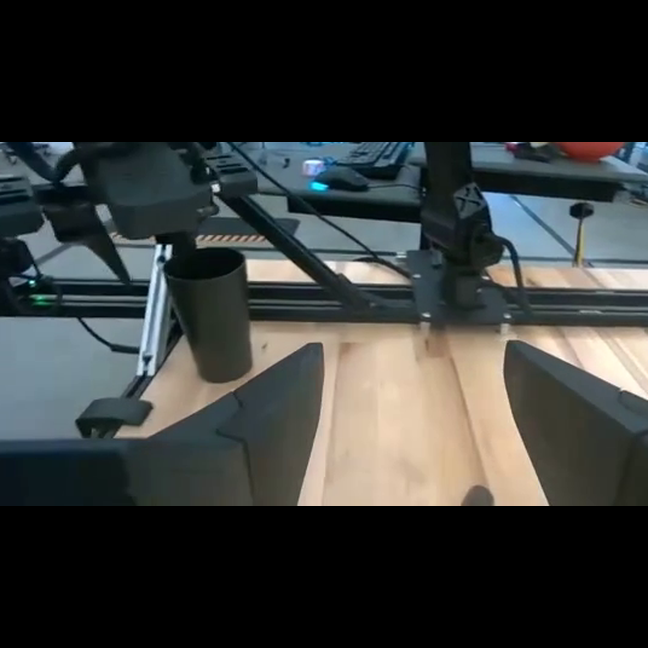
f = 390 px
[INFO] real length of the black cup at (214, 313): 142 millimeters.
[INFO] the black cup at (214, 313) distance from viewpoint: 371 millimeters.
